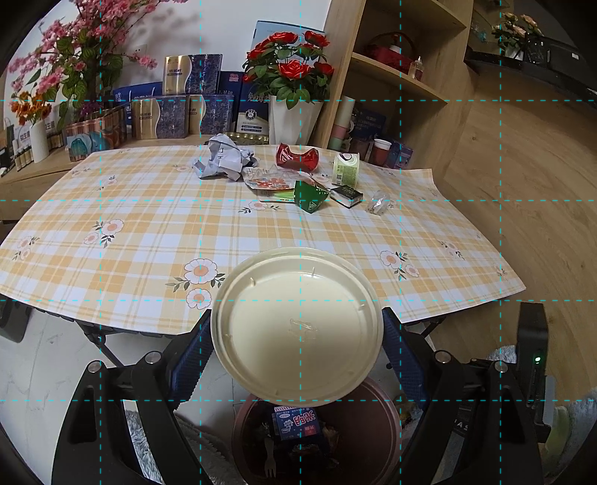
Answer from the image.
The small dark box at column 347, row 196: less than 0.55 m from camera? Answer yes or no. Yes
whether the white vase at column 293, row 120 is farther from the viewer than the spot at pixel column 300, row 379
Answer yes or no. Yes
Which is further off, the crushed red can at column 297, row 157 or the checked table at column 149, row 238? crushed red can
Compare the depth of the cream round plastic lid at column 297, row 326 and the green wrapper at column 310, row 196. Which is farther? green wrapper
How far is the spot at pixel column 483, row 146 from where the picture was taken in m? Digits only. 0.560
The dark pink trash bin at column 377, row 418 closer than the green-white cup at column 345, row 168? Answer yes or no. Yes
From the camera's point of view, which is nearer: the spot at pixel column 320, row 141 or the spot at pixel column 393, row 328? spot at pixel column 393, row 328
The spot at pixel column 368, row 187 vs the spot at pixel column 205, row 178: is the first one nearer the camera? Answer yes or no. No
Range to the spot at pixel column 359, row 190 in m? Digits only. 0.515
